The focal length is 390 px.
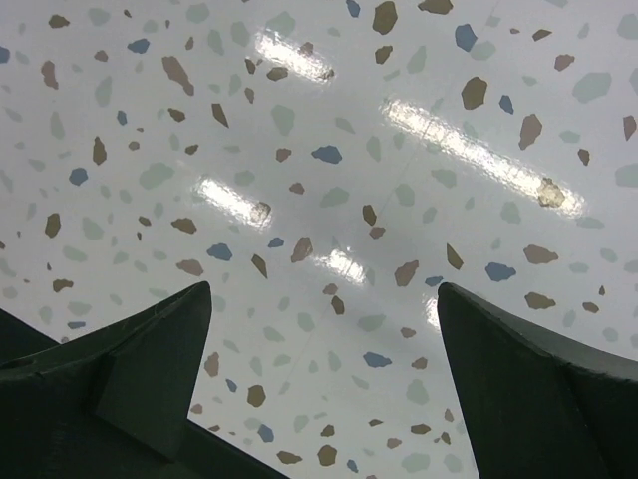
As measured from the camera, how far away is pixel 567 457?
0.071 metres

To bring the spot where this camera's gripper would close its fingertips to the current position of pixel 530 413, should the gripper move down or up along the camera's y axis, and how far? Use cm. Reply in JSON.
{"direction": "down", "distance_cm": 1.8}

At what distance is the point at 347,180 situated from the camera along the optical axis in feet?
0.847

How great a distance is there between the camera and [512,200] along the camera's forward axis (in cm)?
24.5

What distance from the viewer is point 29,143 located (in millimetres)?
289

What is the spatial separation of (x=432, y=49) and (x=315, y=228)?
0.132m

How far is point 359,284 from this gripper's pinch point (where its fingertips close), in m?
0.123

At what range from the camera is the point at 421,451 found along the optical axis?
0.286 metres

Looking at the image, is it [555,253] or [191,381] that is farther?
[555,253]

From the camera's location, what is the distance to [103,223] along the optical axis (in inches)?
11.46

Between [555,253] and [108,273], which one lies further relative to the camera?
[108,273]

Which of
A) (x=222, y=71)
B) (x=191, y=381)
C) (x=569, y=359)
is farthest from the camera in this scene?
(x=222, y=71)

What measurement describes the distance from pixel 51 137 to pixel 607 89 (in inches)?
14.61

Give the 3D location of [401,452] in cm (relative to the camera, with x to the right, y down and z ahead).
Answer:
(5.5, 15.3, 28.8)

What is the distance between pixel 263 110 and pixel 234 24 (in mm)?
57

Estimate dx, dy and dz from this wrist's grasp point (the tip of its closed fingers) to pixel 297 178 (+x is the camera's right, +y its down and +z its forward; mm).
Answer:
(-18, -63, 114)

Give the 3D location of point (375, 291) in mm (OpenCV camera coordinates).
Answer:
(33, 32, 269)

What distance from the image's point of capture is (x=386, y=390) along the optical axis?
0.922 ft

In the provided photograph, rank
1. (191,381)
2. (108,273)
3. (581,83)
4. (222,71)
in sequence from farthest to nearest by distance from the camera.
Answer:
(108,273), (222,71), (581,83), (191,381)

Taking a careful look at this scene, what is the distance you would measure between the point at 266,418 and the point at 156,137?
0.223 meters

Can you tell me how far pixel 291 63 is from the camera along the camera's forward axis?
0.250 meters

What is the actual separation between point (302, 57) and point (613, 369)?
239 mm

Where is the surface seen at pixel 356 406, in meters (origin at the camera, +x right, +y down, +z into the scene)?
(0.022, 0.118, 0.287)

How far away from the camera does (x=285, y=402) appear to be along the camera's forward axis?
0.295 m

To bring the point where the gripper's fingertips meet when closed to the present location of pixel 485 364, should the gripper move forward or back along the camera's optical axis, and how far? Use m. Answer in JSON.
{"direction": "back", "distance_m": 0.045}

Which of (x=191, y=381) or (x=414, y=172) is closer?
(x=191, y=381)

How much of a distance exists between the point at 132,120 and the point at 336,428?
0.879 feet
